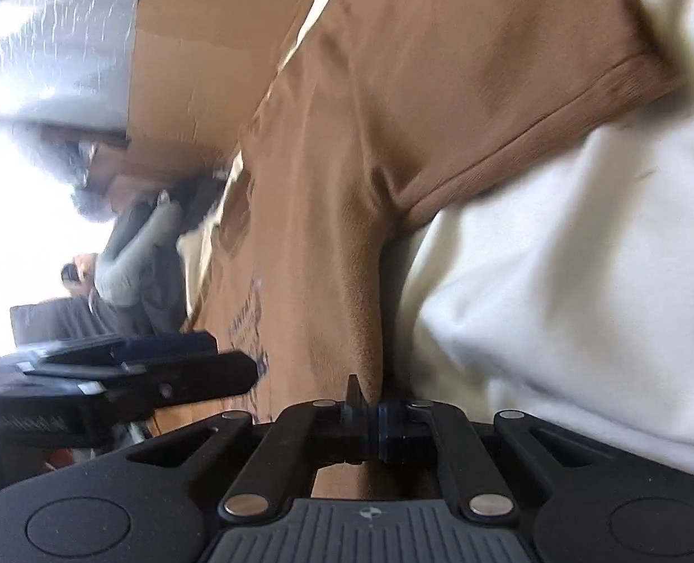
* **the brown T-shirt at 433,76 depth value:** 149mm
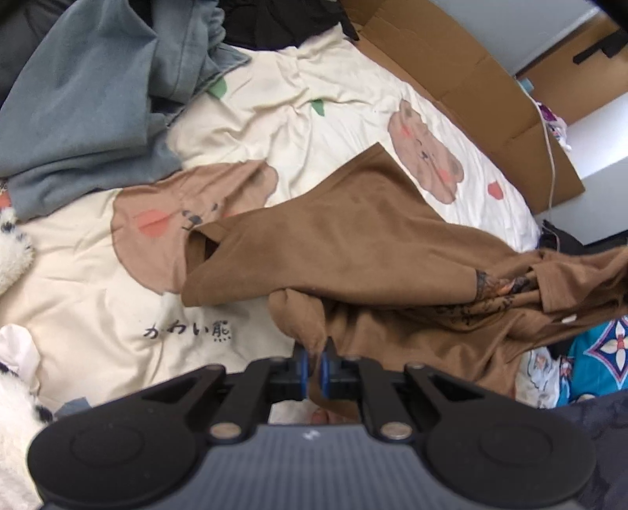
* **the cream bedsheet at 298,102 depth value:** 398mm
